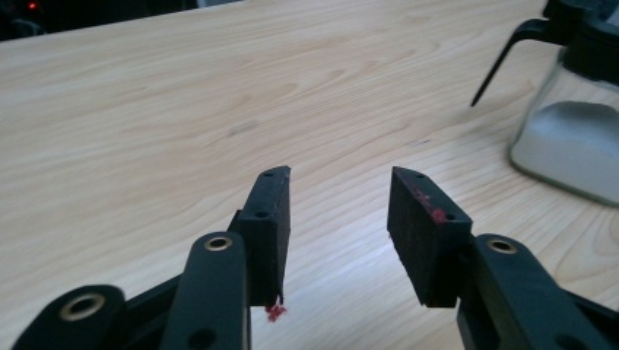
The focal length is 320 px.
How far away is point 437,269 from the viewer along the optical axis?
77 mm

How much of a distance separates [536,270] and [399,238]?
0.129ft

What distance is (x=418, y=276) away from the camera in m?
0.084

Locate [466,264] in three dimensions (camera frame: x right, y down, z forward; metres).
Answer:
(0.036, 0.021, 0.072)

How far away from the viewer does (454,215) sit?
0.076 metres

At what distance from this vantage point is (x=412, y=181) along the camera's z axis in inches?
3.73

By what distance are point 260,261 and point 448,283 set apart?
0.153 feet

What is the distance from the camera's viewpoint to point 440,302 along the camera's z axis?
7.9cm

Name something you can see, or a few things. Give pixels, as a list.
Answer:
- container (567, 134)

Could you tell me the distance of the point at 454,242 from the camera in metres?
0.074

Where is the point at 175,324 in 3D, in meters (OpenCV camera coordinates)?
(-0.021, 0.023, 0.049)

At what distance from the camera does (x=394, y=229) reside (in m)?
0.104

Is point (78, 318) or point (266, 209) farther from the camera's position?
point (266, 209)

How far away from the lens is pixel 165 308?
0.212 ft

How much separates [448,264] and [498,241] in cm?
1.2

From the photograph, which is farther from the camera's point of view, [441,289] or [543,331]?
[441,289]

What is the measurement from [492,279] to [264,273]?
5.0 centimetres
